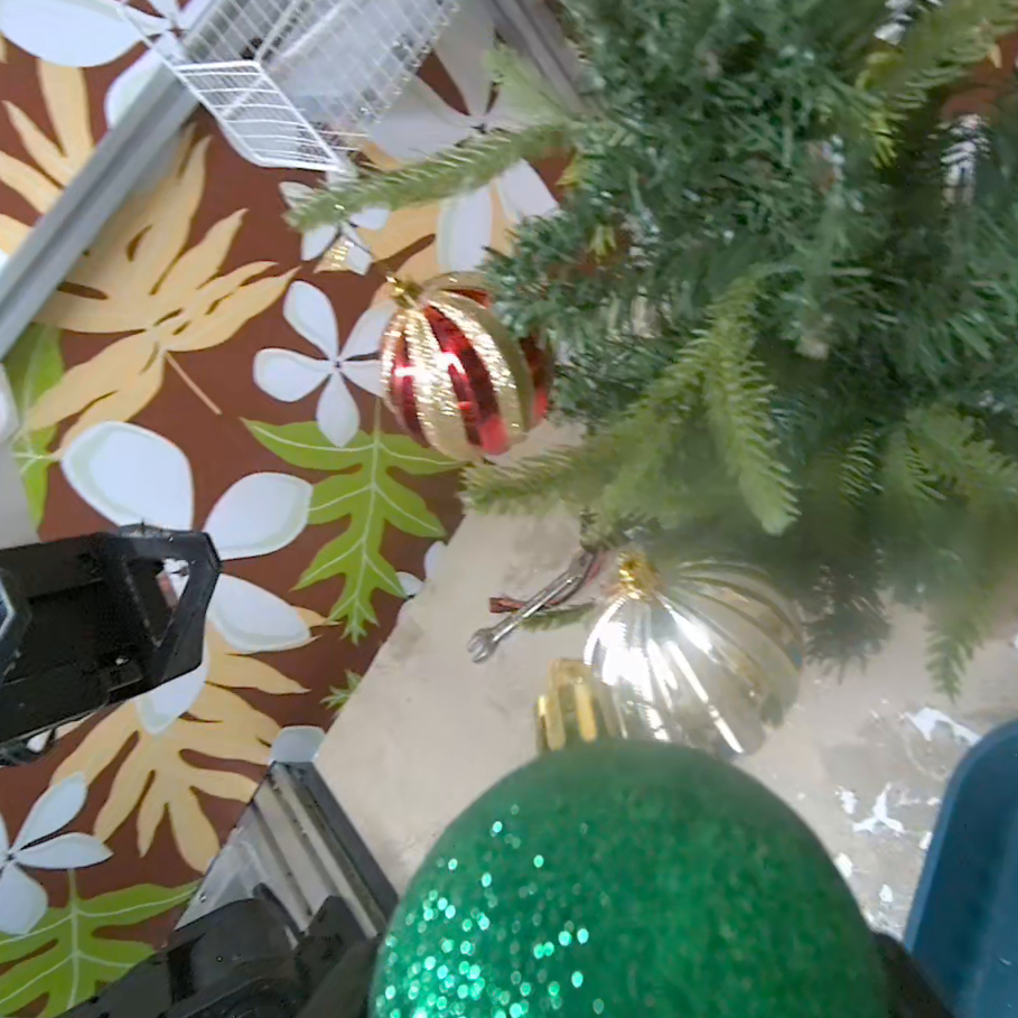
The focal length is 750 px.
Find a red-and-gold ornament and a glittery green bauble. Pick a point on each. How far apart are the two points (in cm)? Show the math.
Red-and-gold ornament: pixel (465, 371), depth ≈ 30.5 cm
Glittery green bauble: pixel (629, 991), depth ≈ 6.7 cm
Difference in the image plane ≈ 12.3 cm
Depth difference = 30.5 − 6.7 = 23.8 cm
Total distance = √(difference in the image plane² + depth difference²) = √(12.3² + 23.8²) = 26.8 cm
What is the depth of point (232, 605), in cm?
73.6
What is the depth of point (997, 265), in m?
0.227
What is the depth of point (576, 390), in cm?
27.1
